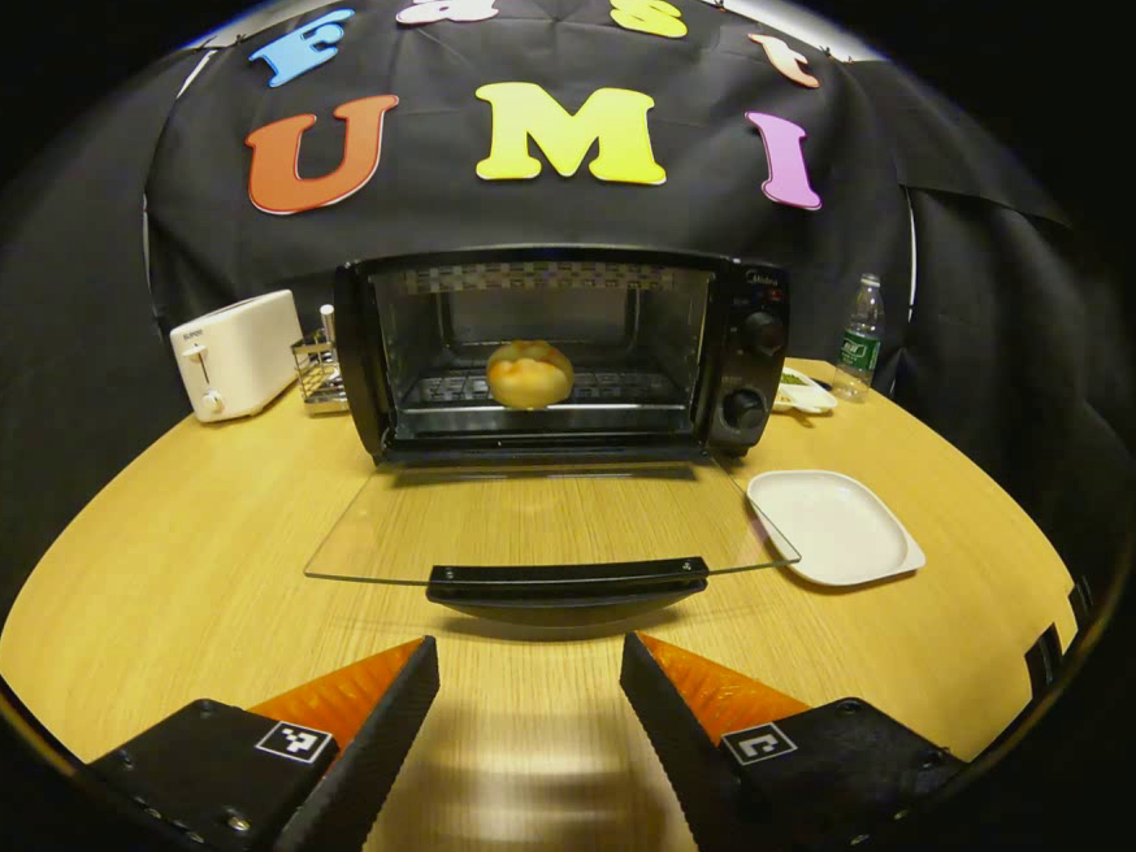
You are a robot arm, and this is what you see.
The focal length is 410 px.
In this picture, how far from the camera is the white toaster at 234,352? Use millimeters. 371 mm
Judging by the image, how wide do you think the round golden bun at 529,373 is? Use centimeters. 6.3 cm
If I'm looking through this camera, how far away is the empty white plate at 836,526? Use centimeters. 25.3 cm
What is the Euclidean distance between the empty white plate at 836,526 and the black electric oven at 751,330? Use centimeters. 17.7 cm
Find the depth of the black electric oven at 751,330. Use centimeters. 24.5 cm
